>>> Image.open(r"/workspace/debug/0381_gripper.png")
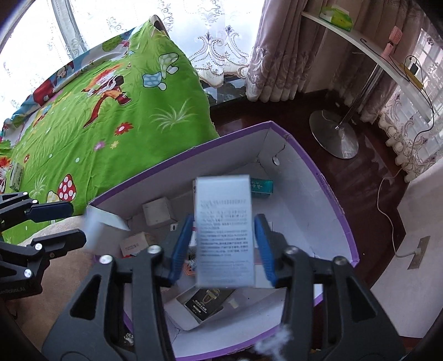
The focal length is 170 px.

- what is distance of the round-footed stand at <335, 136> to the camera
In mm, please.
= 973
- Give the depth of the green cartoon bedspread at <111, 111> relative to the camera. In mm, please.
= 264
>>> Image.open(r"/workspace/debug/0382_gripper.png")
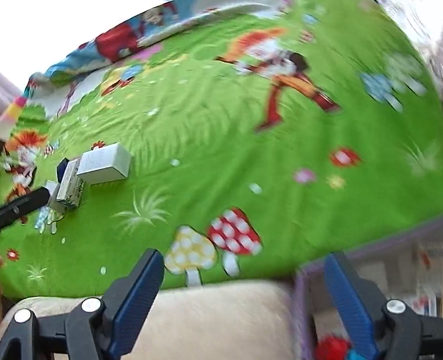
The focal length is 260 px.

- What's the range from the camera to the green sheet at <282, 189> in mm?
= 283
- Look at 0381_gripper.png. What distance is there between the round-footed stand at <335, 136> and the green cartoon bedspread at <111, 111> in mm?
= 1220
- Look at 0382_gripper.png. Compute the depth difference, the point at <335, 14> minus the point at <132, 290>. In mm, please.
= 246
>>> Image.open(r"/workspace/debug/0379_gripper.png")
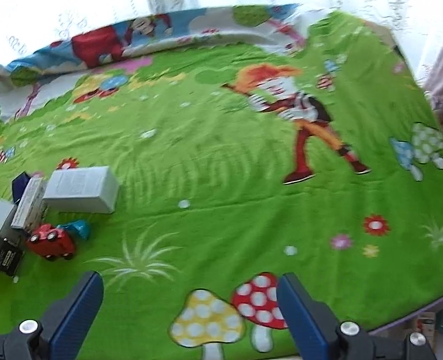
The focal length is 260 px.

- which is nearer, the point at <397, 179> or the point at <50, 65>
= point at <397, 179>
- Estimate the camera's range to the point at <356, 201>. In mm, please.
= 269
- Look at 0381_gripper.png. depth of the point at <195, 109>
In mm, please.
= 239
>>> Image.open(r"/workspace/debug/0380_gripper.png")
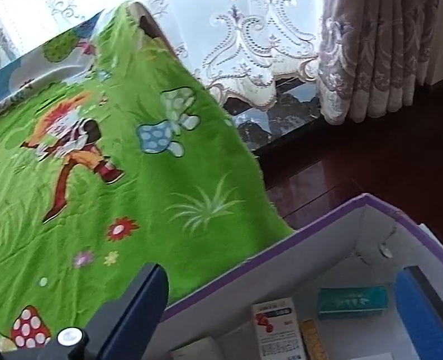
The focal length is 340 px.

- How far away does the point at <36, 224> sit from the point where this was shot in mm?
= 372
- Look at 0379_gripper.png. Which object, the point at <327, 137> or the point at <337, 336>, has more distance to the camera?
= point at <327, 137>
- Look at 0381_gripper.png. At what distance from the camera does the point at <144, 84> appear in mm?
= 260
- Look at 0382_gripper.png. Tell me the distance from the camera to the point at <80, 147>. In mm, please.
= 464
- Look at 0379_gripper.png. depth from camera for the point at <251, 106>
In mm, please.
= 369
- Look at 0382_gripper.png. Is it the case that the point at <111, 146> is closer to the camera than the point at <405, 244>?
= no
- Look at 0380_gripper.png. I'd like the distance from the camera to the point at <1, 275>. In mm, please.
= 339
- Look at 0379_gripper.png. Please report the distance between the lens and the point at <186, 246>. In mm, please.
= 252
